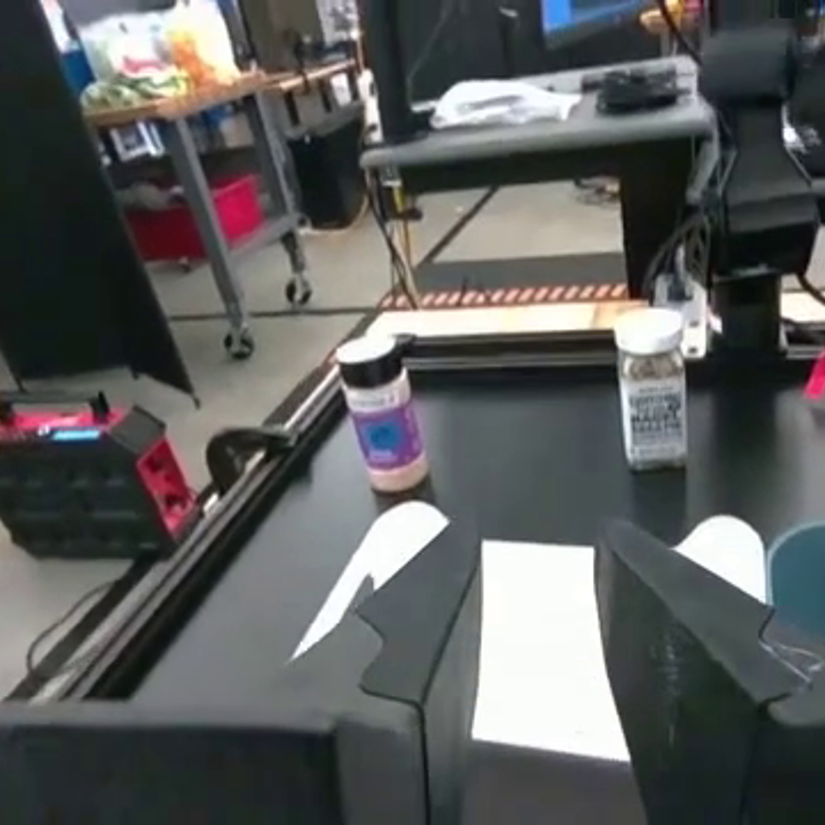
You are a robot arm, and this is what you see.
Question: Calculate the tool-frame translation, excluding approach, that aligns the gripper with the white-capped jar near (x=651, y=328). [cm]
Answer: Right 10.9 centimetres, then down 5.7 centimetres

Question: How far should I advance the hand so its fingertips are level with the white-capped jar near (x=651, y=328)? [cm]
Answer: 39.1 centimetres

